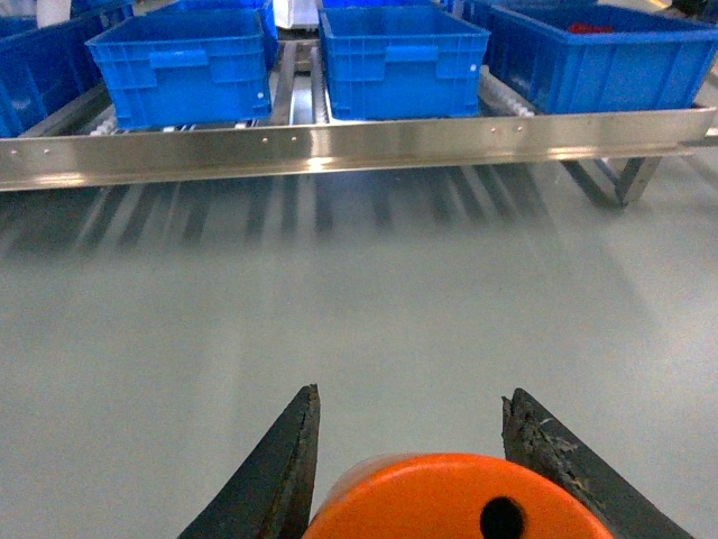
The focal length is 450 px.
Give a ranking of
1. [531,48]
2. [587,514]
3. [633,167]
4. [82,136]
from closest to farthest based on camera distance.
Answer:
[587,514] < [82,136] < [531,48] < [633,167]

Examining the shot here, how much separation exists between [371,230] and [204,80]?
0.547m

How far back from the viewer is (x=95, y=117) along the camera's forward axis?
1027 mm

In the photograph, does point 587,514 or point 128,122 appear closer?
point 587,514

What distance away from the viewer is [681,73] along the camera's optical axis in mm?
952

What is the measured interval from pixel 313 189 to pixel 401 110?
0.491 metres

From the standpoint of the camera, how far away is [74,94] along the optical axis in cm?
106.7

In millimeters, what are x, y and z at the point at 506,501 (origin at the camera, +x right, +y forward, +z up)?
(20, 63, -31)

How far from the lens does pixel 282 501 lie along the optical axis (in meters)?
0.069

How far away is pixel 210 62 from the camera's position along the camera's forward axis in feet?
2.860

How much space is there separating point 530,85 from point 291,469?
46.88 inches

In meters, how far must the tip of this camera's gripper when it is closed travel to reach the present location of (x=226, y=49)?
0.938

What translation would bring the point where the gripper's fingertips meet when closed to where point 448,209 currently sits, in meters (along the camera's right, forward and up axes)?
(0.230, 1.202, 0.230)

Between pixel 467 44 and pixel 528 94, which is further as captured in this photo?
pixel 528 94

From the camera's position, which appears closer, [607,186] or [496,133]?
[496,133]

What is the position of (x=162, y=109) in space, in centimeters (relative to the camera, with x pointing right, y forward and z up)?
(-41.8, 91.4, 35.2)

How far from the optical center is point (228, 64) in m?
0.882

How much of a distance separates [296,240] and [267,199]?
0.731 feet

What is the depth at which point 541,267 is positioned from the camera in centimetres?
113.0

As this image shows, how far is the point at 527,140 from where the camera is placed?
955 millimetres

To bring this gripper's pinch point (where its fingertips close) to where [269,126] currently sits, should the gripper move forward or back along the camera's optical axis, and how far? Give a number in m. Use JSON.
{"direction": "forward", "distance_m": 0.792}

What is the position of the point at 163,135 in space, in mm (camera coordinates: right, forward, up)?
(-388, 854, 279)

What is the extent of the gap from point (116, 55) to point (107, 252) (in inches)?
20.83

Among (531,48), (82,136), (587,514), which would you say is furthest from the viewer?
(531,48)

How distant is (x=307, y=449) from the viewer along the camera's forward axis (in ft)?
0.269

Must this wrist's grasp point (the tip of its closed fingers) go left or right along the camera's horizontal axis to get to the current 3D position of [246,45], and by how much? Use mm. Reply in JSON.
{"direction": "left", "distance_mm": 241}
